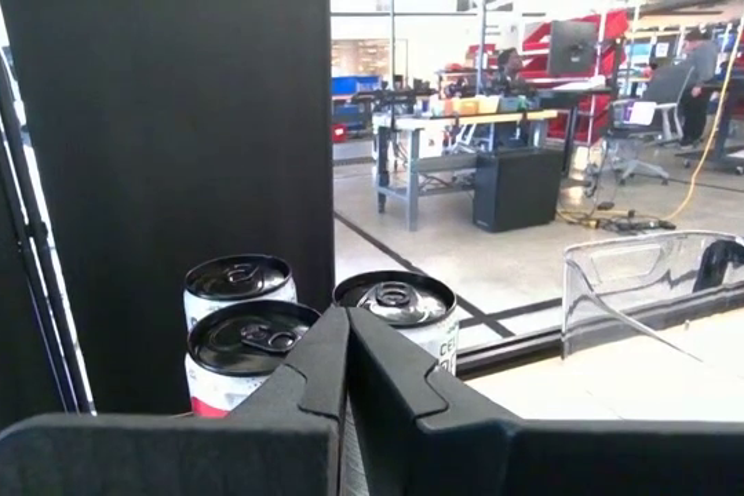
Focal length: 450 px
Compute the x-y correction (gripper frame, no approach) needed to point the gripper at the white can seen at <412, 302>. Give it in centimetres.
3.5 cm to the right and 3.3 cm down
